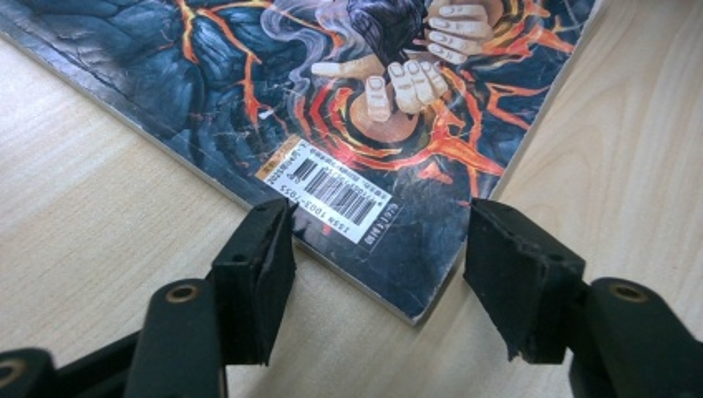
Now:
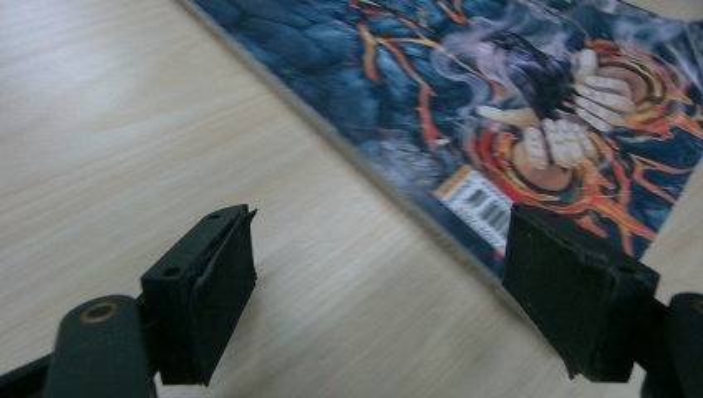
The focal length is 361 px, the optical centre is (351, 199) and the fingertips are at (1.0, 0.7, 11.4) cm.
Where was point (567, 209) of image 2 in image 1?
[411, 161]
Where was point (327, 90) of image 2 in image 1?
[135, 83]
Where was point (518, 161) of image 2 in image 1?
[355, 118]
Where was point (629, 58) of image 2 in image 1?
out of view
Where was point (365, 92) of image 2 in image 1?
[180, 75]
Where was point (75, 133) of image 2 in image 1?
out of view
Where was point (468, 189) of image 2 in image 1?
[294, 162]
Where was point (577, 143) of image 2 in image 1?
[427, 83]
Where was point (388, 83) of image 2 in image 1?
[208, 60]
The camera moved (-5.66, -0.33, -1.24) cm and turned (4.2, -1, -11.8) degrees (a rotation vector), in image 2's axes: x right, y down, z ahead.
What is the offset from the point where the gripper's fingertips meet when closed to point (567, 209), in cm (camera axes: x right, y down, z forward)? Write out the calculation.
Same point in image 1: (411, 161)
Lens distortion: small
Corrected for the turn = (411, 161) rotated by (-4.2, 1, 11.8) degrees = (421, 201)
Disparity in x = 421 − 567 = -146 px
Pixels from centre = 421 − 351 = 70 px
Depth = (focal length × move right − pixels from centre × move ahead) / disparity = (361 × (-5.66) − 70 × (-1.24)) / (-146) = (-2043.26 − (-86.8)) / (-146) = -1956.46 / (-146) = 13.4 cm
Right of the camera = (x − centre x) × depth / focal length = (567 − 351) × 13.4 / 361 = 8.0 cm
Down from the camera = (y − centre y) × depth / focal length = (209 − 199) × 13.4 / 361 = 0.4 cm
From the fingertips = (right, down, depth) − fingertips = (8.0, 0.4, 13.4) − (1.0, 0.7, 11.4) = (7.0, -0.3, 2.0) cm
If I closed now, would that point be between the fingertips? no
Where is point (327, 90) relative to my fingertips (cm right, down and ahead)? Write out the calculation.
Same point in image 1: (135, 83)
Lens distortion: small
Corrected for the turn = (135, 83) rotated by (-4.2, 1, 11.8) degrees = (173, 73)
Disparity in x = 173 − 327 = -154 px
Pixels from centre = 173 − 351 = -178 px
Depth = (focal length × move right − pixels from centre × move ahead) / disparity = (361 × (-5.66) − (-178) × (-1.24)) / (-154) = (-2043.26 − 220.72) / (-154) = -2263.98 / (-154) = 14.7 cm
Right of the camera = (x − centre x) × depth / focal length = (327 − 351) × 14.7 / 361 = -1.0 cm
Down from the camera = (y − centre y) × depth / focal length = (90 − 199) × 14.7 / 361 = -4.4 cm
From the fingertips = (right, down, depth) − fingertips = (-1.0, -4.4, 14.7) − (1.0, 0.7, 11.4) = (-2.0, -5.1, 3.3) cm
If I closed now, would that point be between the fingertips? no
